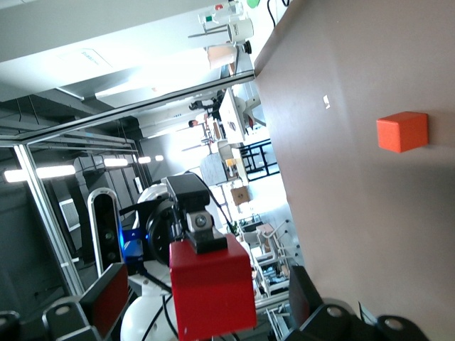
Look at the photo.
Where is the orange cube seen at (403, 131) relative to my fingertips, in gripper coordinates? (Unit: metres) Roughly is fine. right 0.27 m, up 0.09 m and forward 0.25 m
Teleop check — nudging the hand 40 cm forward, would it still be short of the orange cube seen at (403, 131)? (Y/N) N
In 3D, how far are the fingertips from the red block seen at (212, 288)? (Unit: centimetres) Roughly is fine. around 1 cm
